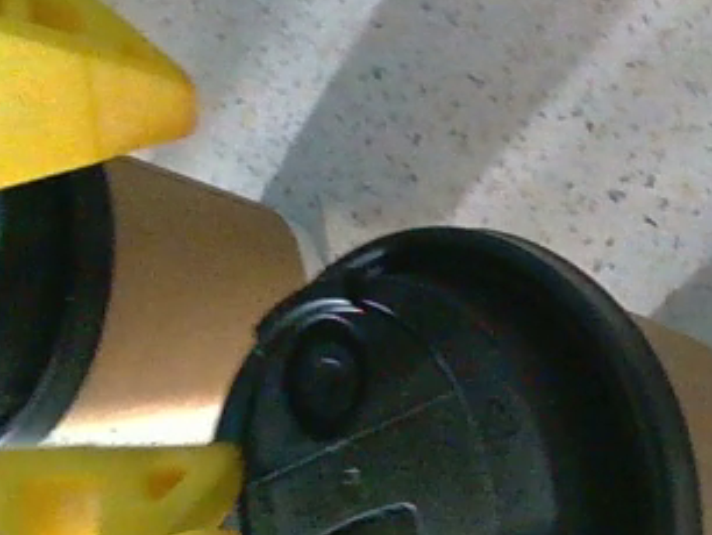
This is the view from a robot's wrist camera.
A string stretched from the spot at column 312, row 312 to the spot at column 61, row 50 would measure 0.072 meters.
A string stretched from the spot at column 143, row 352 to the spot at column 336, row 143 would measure 0.098 meters.
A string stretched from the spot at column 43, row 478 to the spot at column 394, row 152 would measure 0.175 meters.
